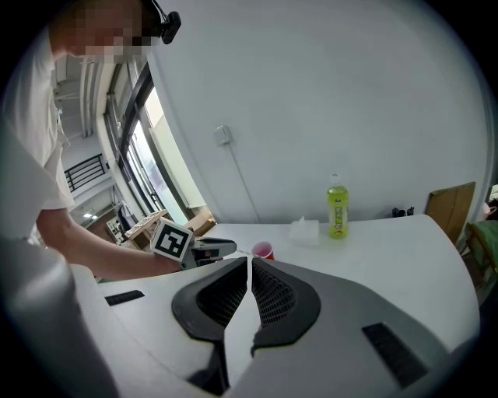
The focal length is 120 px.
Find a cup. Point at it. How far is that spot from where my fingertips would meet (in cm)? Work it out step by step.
Where the fingertips would meet: at (242, 254), depth ≈ 10.7 cm
Cup: at (263, 249), depth ≈ 36.5 cm
Forward = object depth − fingertip depth = 36.5 − 10.7 = 25.8 cm
Right of the fingertips ≈ 5.2 cm
Down from the fingertips ≈ 11.2 cm
Straight-line distance = √(forward² + right² + down²) = √(25.8² + 5.2² + 11.2²) = 28.6 cm
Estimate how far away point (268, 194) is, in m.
0.622
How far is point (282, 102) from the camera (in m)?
0.391
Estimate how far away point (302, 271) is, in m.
0.070
